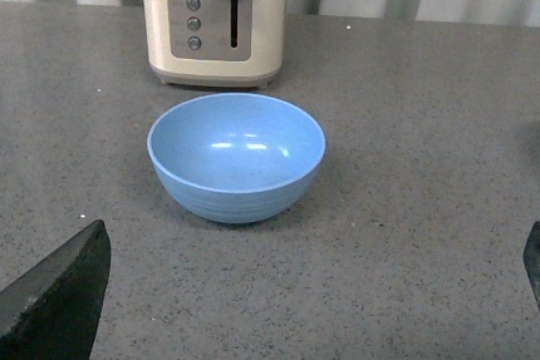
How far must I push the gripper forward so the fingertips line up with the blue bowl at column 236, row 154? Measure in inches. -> 11.6 in.
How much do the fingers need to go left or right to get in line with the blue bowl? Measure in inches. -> 1.4 in to the left.
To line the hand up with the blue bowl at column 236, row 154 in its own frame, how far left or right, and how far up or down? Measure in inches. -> 1.4 in to the left, then 6.6 in down.
